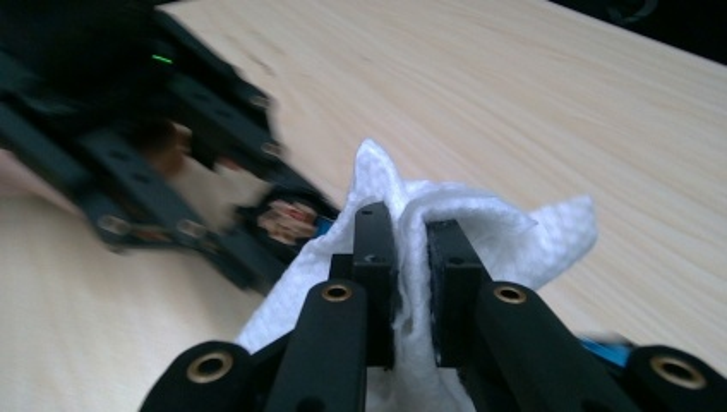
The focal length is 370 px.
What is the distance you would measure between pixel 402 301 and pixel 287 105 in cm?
23.7

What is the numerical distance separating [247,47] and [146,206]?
0.903 feet

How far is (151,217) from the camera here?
0.122 m

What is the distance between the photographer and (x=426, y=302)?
0.265 ft

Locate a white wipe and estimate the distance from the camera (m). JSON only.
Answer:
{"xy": [479, 232], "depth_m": 0.096}

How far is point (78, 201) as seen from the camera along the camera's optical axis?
0.385 feet

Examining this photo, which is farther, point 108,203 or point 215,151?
point 215,151

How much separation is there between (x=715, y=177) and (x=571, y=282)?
144mm

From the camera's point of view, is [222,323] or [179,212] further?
[222,323]

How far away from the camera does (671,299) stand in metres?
0.182

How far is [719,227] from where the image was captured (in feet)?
0.697

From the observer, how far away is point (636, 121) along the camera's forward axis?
0.916 feet

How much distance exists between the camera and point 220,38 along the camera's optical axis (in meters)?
0.361

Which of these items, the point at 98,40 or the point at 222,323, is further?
the point at 222,323

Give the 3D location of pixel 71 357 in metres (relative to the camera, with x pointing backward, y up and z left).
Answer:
(-0.161, -0.066, 0.127)

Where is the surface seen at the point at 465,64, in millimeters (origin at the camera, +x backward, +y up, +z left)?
(-332, 126, -92)

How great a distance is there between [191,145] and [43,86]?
6.3 cm

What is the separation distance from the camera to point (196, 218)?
12.7 cm
